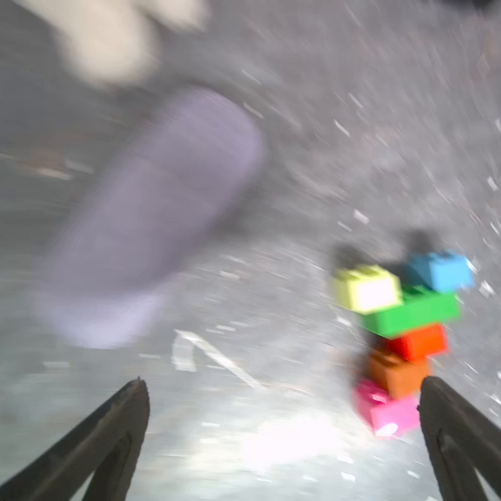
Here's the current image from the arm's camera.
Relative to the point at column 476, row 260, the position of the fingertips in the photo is lower.
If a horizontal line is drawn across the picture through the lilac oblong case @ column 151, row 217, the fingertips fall below it.
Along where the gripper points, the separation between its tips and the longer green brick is 9cm.
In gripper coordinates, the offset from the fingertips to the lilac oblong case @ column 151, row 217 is 7cm to the left, 3cm up and 8cm forward.
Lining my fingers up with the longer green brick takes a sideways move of 9cm to the right.
